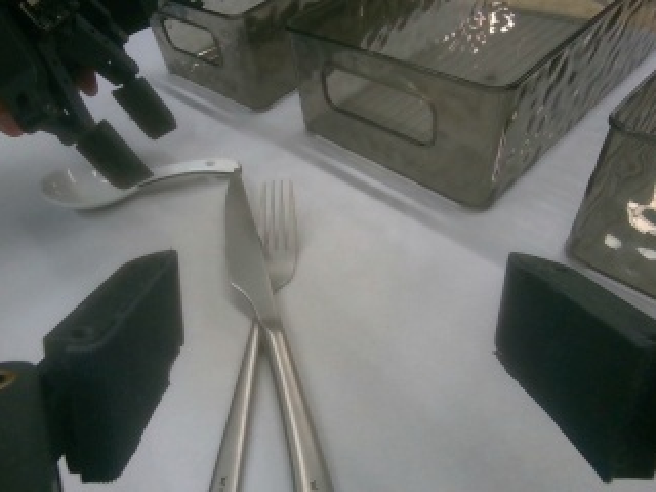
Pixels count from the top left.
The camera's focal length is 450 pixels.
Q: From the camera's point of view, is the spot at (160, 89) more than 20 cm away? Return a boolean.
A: true
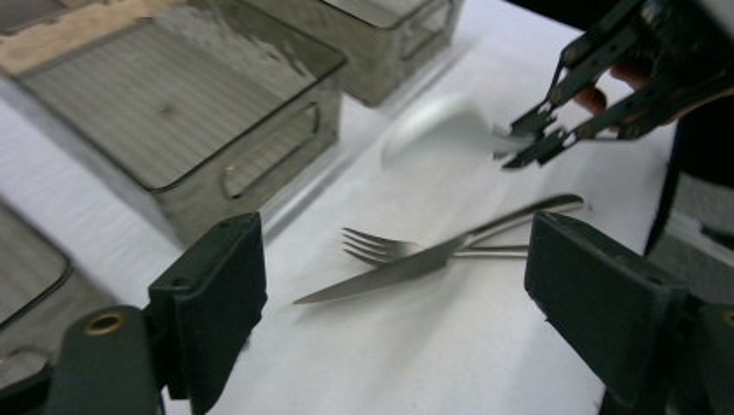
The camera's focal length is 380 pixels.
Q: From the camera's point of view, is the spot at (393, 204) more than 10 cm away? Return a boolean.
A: true
